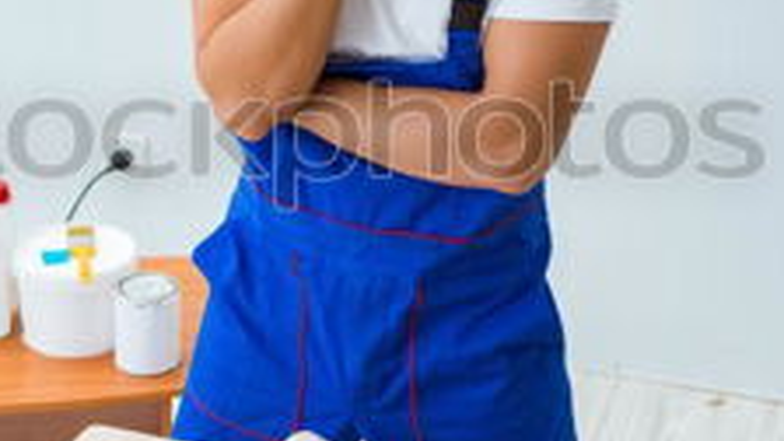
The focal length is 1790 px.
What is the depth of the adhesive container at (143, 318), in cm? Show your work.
Edge pixels: (146, 270), (146, 378)
Actual size ≈ 15.1 cm
Size in the image = 378 − 270 = 108 px
Distance from the camera = focal length × actual size ÷ size in the image = 1790 × 15.1 ÷ 108 = 250.3 cm
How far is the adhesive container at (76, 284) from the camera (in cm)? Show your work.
Edge pixels: (76, 224), (76, 360)
Actual size ≈ 19.3 cm
Size in the image = 360 − 224 = 136 px
Distance from the camera = focal length × actual size ÷ size in the image = 1790 × 19.3 ÷ 136 = 254.0 cm
